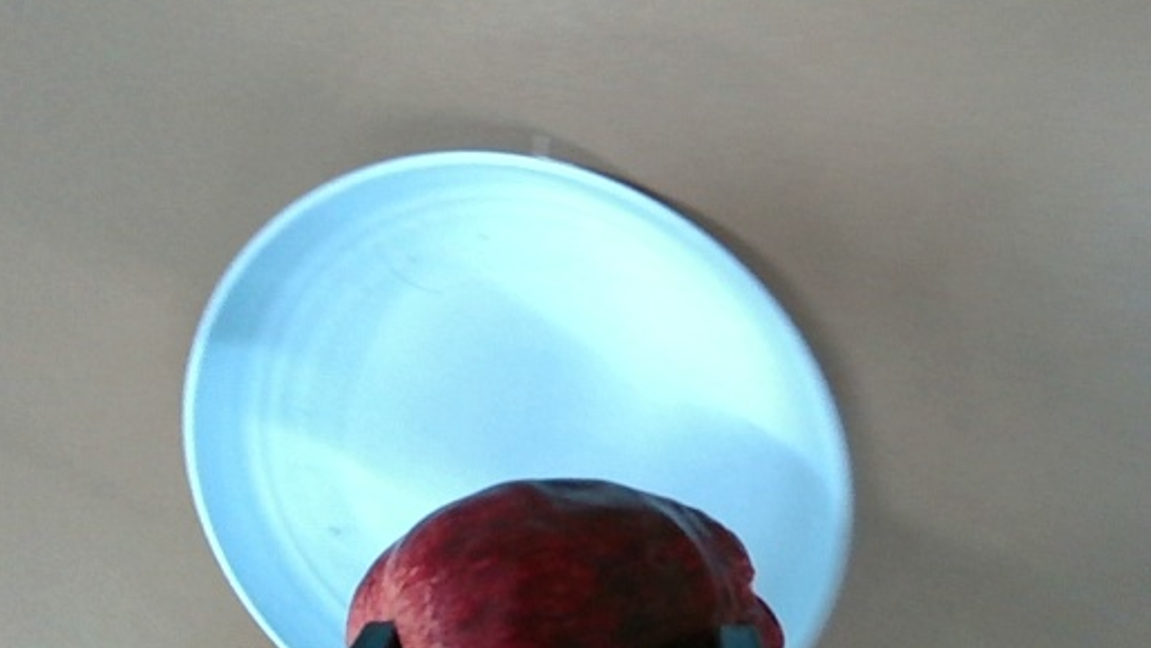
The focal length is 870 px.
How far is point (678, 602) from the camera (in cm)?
15.1
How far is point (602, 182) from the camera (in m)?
0.22
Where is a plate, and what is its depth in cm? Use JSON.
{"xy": [450, 327], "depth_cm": 25.4}
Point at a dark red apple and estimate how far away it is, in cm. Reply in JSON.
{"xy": [557, 608], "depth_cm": 14.3}
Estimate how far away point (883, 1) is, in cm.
21.0
